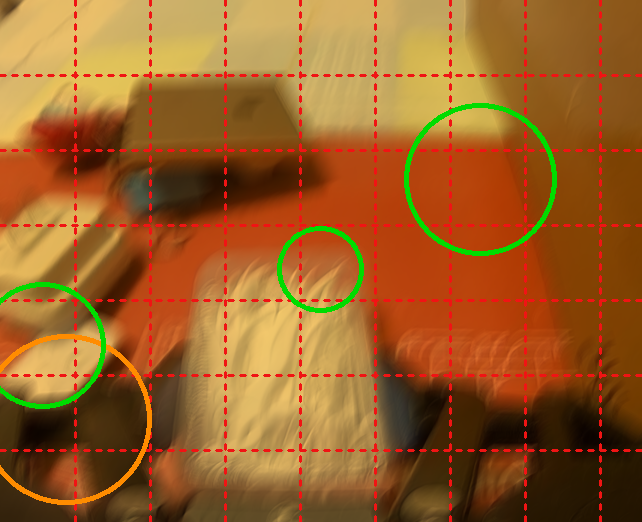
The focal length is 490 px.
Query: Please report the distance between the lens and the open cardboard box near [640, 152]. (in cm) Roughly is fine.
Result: ~11 cm
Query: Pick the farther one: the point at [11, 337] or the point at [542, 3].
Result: the point at [11, 337]
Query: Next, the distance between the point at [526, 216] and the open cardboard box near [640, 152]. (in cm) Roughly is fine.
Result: ~12 cm
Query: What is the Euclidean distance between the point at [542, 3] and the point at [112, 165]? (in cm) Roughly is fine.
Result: ~25 cm
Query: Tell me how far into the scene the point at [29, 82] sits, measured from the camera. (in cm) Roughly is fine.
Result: ~38 cm
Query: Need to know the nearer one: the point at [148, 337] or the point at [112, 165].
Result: the point at [148, 337]
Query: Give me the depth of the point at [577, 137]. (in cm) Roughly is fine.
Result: ~16 cm
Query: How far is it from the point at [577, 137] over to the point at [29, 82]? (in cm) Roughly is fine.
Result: ~43 cm
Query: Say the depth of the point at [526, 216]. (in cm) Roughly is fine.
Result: ~23 cm
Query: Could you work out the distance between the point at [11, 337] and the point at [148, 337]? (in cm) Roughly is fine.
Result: ~7 cm
